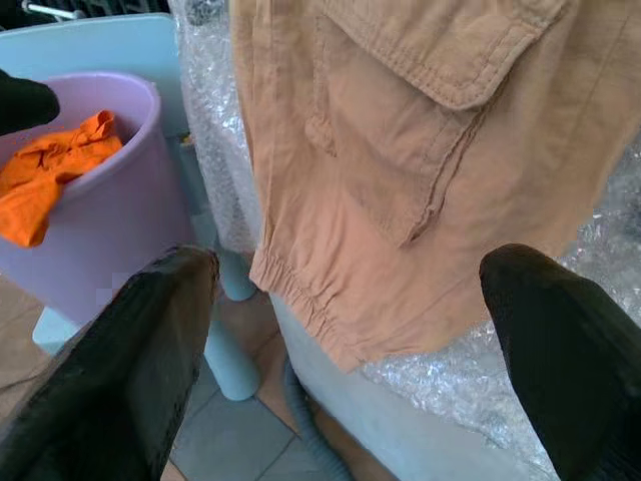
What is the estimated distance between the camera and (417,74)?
13.5cm

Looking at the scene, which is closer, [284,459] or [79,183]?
[79,183]

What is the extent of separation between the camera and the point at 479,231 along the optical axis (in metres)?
0.147

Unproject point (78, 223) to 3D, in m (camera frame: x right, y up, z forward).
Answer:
(-0.257, 0.010, 0.427)

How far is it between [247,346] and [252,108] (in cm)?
78.4

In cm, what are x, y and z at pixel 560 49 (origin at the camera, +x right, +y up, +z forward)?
(6.5, 4.9, 10.8)

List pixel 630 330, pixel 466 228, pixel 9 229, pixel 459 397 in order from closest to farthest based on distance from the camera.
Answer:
pixel 630 330 < pixel 466 228 < pixel 459 397 < pixel 9 229

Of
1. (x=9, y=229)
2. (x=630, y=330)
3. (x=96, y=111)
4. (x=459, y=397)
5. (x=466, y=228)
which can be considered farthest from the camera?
(x=96, y=111)

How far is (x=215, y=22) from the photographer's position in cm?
24.6

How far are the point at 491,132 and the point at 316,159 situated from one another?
110 millimetres

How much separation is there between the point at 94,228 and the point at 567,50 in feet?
1.527

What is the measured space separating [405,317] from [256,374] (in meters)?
0.683

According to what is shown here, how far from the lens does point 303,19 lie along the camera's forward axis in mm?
182

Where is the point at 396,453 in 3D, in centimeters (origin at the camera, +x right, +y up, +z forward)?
(11.3, -32.5, 58.9)

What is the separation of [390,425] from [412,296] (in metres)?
0.388

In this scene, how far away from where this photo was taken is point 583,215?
13.0cm

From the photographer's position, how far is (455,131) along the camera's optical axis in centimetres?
13.7

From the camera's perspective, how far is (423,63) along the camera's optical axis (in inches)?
5.20

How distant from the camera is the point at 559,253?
0.459 feet

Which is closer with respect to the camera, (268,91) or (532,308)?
(532,308)

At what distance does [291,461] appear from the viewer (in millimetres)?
759

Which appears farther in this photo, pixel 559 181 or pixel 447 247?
pixel 447 247

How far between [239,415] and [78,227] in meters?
0.561
